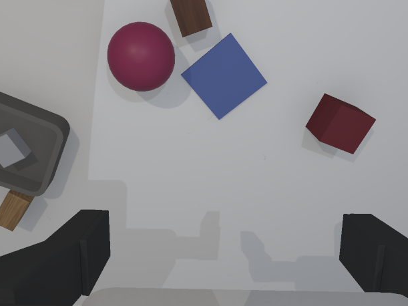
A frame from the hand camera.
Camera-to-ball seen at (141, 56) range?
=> 253 mm
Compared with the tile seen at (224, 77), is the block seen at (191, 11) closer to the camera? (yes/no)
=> Yes
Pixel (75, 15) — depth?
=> 288 mm
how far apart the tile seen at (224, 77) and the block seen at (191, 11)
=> 72 mm
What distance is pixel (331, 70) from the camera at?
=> 326 mm
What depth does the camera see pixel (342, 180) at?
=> 384 mm
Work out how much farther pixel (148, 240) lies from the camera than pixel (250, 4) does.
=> 107 mm
